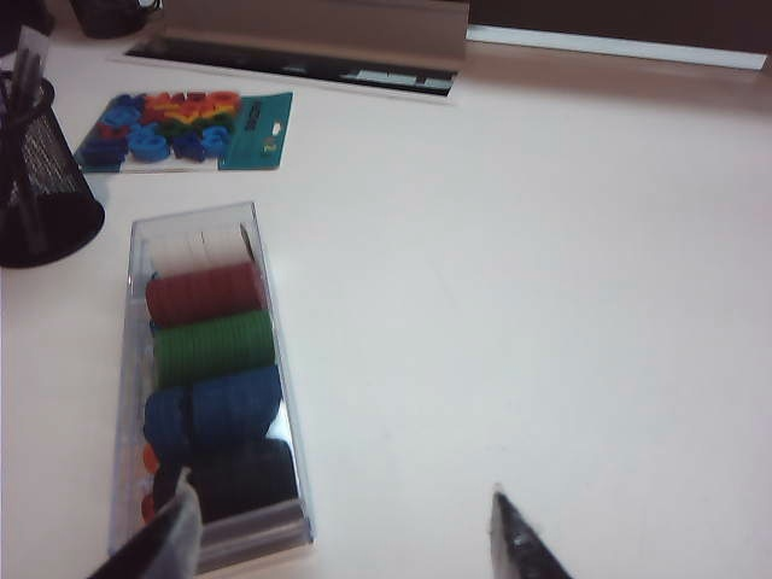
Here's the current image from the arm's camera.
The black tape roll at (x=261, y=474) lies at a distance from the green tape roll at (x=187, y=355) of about 8.1 centimeters.
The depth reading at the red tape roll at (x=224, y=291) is 30.4 centimeters.
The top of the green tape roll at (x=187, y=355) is 4.0 centimeters above the table.
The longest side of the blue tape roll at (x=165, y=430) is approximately 3.3 centimeters.
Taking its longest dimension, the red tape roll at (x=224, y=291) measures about 6.0 centimeters.
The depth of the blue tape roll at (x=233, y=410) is 25.0 centimeters.
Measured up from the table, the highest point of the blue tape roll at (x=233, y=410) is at 4.1 centimeters.
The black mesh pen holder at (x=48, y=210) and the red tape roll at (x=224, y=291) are 15.6 centimeters apart.
